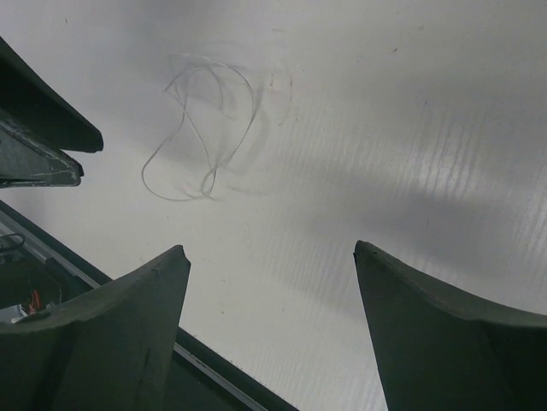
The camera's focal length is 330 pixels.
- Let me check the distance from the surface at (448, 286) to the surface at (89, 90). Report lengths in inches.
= 15.9
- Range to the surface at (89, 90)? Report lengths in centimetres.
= 36.7
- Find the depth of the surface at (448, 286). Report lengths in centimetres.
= 9.4
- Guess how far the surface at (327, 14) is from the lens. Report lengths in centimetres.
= 21.0
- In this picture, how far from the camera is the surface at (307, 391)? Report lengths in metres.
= 0.245
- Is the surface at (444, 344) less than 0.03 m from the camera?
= no
